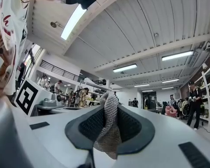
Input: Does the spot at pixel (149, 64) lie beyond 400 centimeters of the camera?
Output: No
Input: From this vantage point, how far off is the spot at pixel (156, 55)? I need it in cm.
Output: The spot at pixel (156, 55) sits about 206.6 centimeters away.
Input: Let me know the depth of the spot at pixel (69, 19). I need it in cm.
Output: Maybe 96.9 centimeters.
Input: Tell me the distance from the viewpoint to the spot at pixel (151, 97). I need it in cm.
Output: 556.2 centimeters, roughly.
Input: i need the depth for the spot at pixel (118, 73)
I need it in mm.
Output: 4192 millimeters, roughly.
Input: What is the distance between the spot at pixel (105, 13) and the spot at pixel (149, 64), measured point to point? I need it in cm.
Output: Looks like 294.1 centimeters.
